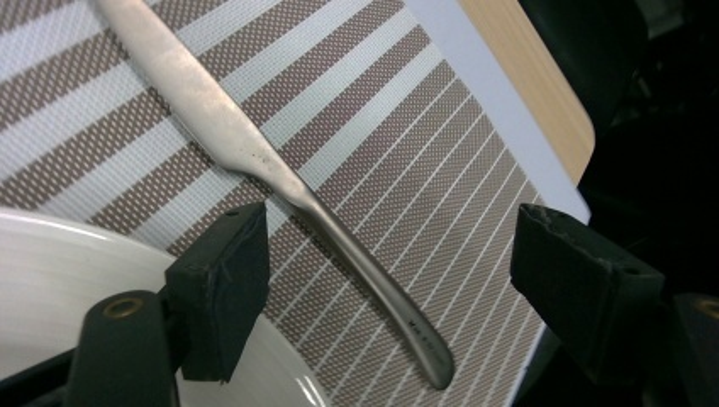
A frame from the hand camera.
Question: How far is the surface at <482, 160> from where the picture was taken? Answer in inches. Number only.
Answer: 8.1

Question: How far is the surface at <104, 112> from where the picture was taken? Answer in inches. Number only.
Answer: 4.8

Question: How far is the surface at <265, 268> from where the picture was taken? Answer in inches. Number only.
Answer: 3.7

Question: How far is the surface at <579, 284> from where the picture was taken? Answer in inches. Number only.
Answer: 2.9

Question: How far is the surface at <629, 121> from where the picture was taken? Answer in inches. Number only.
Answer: 30.1

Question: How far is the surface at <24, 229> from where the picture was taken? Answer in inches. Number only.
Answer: 3.2

